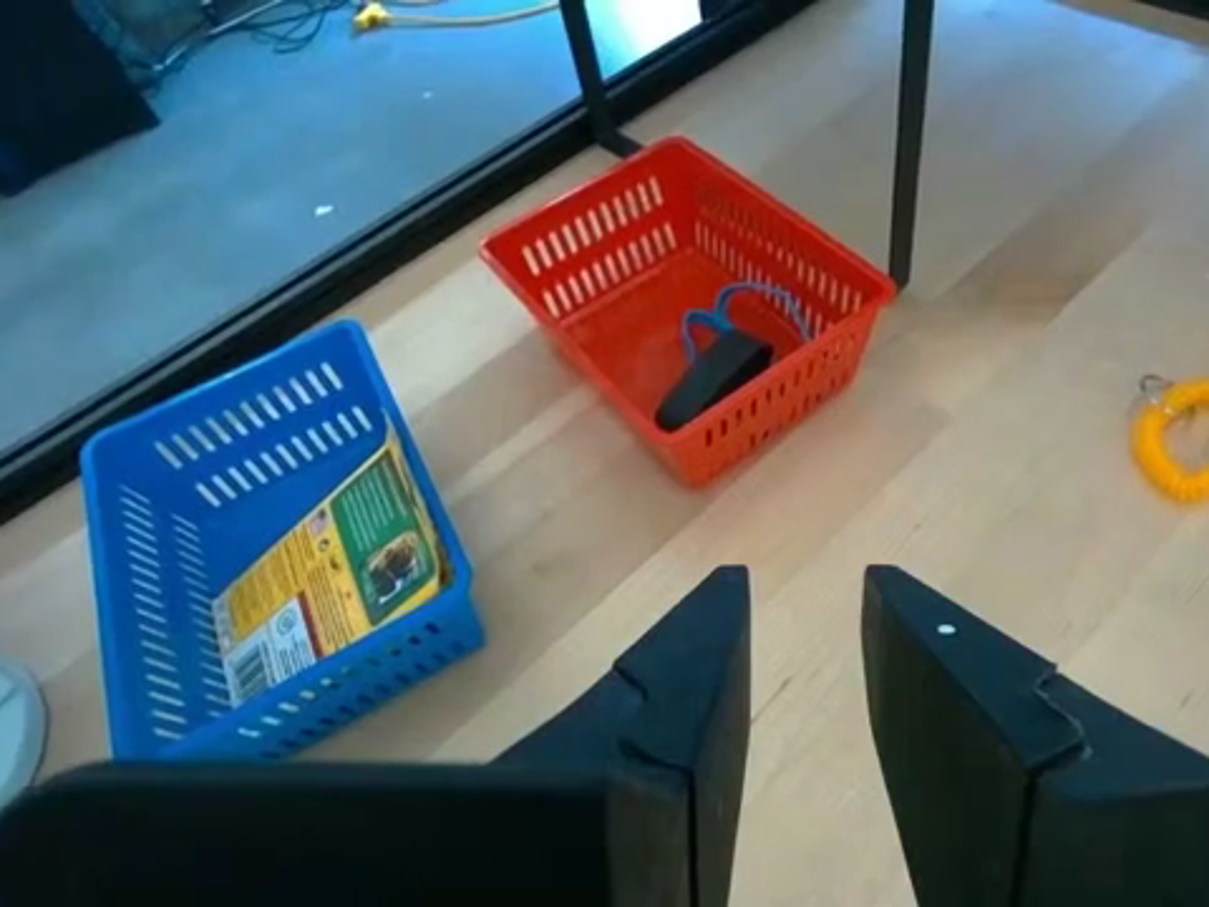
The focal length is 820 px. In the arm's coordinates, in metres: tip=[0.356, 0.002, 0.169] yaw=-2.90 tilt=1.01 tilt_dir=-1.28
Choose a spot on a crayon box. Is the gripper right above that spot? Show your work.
Crayon box: pixel (318, 568)
Where the gripper would land: (805, 877)
Offset right in the picture ≈ -0.173 m
Offset up in the picture ≈ 0.099 m
Picture right, in the arm's axes = (cos(yaw), sin(yaw)) = (cos(-2.90), sin(-2.90)) = (-0.971, -0.239)
Picture up, in the arm's axes = (-sin(yaw), cos(yaw)) = (0.239, -0.971)
Move = offset right · picture right + offset up · picture up = -0.173 · (-0.971, -0.239) + 0.099 · (0.239, -0.971) = (0.192, -0.055) m
New position = tip + move = (0.356, 0.002) + (0.192, -0.055) = (0.548, -0.053) m
Length of the move = √(0.192² + (-0.055)²) = 0.200 m
Lined up (within 0.02 m)? 0.200 ≥ 0.02, so no
